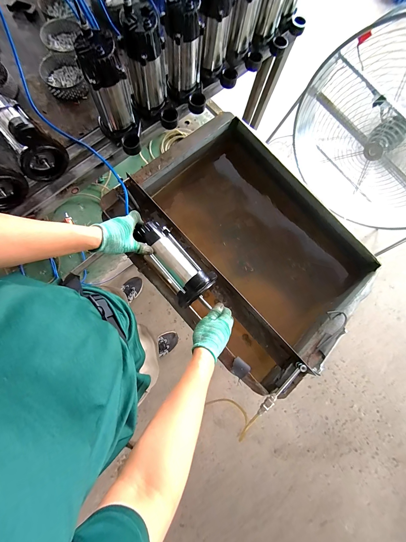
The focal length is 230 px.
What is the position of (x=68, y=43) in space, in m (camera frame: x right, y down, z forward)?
(-0.454, -0.765, 0.770)

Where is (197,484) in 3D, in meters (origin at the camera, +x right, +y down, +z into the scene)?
(-0.030, 1.157, 1.239)

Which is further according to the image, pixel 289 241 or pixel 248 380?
pixel 289 241

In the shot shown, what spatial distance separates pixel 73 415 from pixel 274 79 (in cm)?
146.6

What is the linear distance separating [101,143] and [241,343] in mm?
795

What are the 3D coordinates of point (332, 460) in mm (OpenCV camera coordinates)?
(728, 1062, 1285)

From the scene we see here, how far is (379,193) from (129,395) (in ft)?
4.59

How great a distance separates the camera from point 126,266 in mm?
1404

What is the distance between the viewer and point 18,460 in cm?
15.3

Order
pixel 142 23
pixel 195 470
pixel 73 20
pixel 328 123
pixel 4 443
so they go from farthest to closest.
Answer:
pixel 195 470, pixel 328 123, pixel 73 20, pixel 142 23, pixel 4 443

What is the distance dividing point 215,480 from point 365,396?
3.276 ft

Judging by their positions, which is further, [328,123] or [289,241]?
[328,123]

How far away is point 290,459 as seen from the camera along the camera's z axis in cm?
127.0

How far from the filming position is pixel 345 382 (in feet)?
4.54

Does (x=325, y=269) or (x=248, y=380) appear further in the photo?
(x=325, y=269)

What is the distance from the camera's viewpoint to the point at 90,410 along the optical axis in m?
0.24

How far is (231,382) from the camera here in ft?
4.40

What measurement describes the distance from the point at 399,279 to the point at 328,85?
1.30 metres

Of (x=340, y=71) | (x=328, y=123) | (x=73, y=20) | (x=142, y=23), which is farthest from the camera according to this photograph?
(x=328, y=123)

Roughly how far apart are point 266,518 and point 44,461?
1615 mm

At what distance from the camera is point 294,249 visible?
845 mm

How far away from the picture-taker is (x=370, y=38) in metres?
0.83

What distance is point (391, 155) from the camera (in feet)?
3.35
